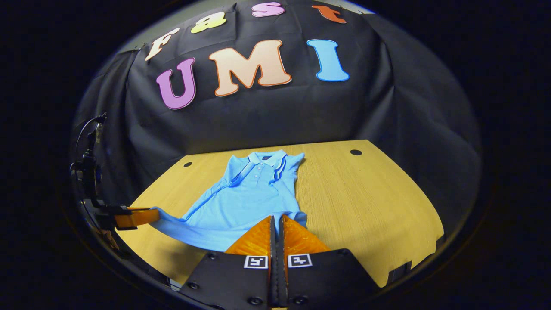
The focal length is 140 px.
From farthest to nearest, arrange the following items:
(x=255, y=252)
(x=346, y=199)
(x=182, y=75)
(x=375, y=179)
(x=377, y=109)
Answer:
(x=377, y=109)
(x=182, y=75)
(x=375, y=179)
(x=346, y=199)
(x=255, y=252)

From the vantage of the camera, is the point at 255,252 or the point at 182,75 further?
the point at 182,75

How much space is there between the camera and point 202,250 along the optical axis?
209 mm

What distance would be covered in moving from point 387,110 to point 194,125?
3.578 ft

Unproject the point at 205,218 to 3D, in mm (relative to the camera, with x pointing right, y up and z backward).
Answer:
(-196, -188, -310)

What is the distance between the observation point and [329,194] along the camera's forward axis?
0.344 meters

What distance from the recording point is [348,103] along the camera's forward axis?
56.1 centimetres

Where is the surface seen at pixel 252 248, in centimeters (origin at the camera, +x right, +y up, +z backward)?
(-1.7, -7.5, -8.0)

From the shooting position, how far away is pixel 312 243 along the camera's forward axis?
0.277 feet

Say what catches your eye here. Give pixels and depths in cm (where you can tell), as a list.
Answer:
- dark cabled fixture (88, 168)
- creased black cloth wall (267, 116): 61.6 cm
- table (366, 202): 28.6 cm
- shirt (245, 193): 39.4 cm

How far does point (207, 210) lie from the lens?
338 mm

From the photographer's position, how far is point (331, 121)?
0.617 m

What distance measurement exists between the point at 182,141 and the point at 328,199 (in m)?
0.775

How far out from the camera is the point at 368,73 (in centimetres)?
45.3

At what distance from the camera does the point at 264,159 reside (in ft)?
1.924

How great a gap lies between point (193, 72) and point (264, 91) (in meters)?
0.390

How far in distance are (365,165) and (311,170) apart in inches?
8.18

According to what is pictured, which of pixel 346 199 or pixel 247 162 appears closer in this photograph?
pixel 346 199
